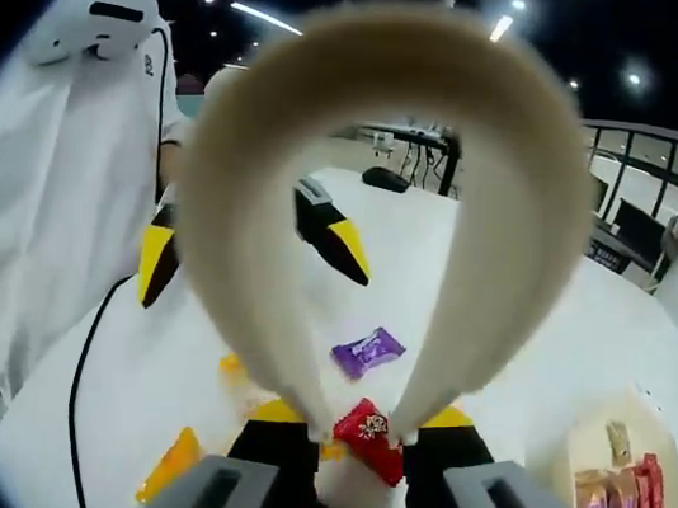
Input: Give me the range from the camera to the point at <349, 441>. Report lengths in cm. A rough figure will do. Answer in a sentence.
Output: The camera sees the point at <349, 441> at a depth of 11 centimeters.
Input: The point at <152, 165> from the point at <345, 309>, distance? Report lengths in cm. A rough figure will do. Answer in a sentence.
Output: The vector from the point at <152, 165> to the point at <345, 309> has a length of 30 centimeters.
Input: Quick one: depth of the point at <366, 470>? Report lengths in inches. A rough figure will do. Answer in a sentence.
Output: The camera is separated from the point at <366, 470> by 4 inches.
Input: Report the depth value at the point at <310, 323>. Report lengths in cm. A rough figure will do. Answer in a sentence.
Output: The point at <310, 323> lies at roughly 19 centimeters from the camera.
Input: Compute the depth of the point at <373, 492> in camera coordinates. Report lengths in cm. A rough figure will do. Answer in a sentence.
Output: In camera coordinates, the point at <373, 492> has a depth of 9 centimeters.
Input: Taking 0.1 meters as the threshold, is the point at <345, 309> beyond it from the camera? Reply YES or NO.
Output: YES.
